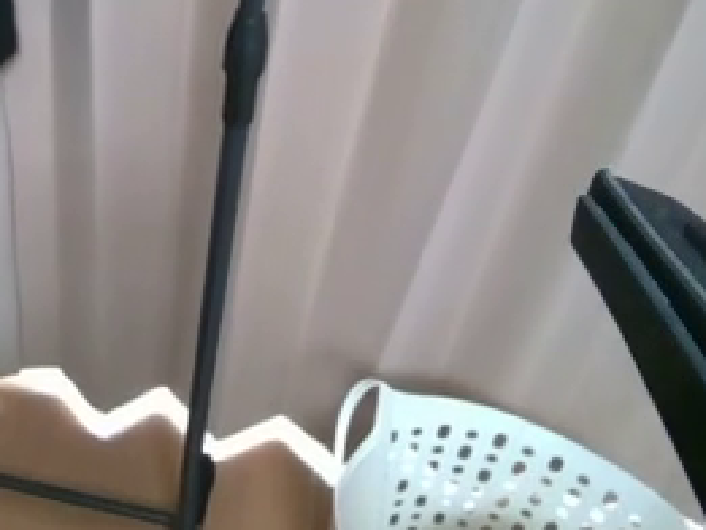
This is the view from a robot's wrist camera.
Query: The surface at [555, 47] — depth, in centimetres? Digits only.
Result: 97
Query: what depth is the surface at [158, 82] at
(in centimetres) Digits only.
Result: 103
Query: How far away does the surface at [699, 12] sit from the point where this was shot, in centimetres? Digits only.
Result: 93
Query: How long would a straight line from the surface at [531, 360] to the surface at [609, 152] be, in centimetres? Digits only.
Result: 36
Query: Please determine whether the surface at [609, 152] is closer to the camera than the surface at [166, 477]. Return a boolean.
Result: true
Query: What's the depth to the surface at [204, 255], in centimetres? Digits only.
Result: 122
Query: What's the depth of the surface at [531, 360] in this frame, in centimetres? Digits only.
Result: 129
